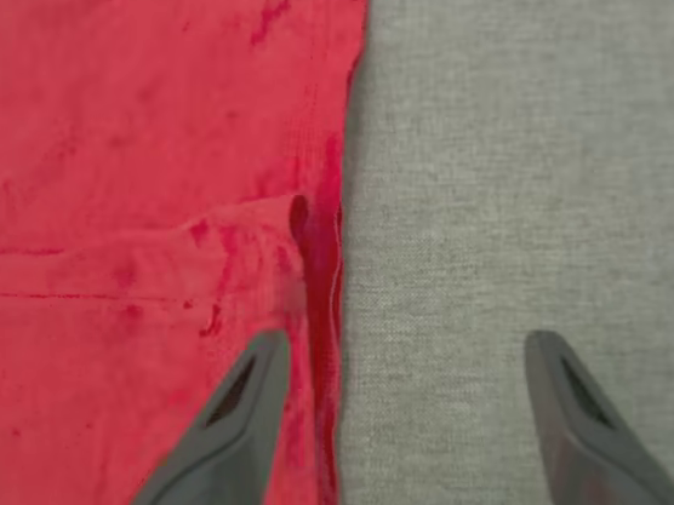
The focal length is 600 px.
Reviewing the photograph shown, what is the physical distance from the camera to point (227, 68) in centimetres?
20.7

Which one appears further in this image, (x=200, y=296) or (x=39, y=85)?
(x=39, y=85)

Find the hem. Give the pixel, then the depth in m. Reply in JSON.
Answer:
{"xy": [340, 127], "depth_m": 0.184}

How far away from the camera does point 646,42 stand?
17.5 centimetres

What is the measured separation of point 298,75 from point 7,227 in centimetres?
10.8

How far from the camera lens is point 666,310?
14.8 cm

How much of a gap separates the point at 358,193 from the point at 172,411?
0.08 metres

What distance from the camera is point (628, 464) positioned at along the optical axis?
0.07 m

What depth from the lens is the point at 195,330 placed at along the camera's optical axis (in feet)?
0.56

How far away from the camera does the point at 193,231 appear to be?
0.17 metres

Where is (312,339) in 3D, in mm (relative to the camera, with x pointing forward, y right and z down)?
(165, -7, 24)

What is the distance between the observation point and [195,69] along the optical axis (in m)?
0.21

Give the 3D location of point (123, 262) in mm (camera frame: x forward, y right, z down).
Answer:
(182, -63, 3)

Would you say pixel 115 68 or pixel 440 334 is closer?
pixel 440 334

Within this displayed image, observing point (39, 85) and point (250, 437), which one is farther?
point (39, 85)

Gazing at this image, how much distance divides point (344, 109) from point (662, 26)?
0.10 meters

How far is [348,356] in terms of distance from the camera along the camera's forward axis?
0.17 meters

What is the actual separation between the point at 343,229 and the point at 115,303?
0.07 meters
